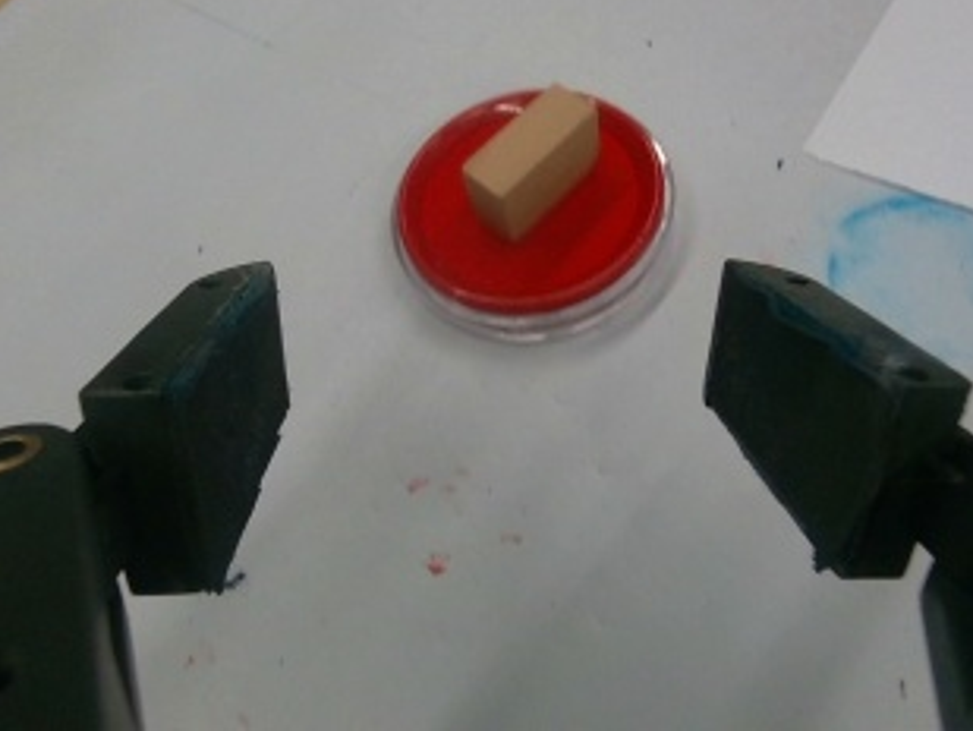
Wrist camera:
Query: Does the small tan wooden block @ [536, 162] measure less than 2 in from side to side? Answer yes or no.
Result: yes
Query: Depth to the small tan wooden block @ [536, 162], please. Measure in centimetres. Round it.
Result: Its depth is about 17 cm.
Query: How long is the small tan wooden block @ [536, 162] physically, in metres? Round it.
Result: Around 0.04 m long.
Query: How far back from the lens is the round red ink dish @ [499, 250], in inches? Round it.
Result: Estimated at 7 in.
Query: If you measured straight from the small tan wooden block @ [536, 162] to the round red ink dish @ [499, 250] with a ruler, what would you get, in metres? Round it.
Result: About 0.03 m apart.
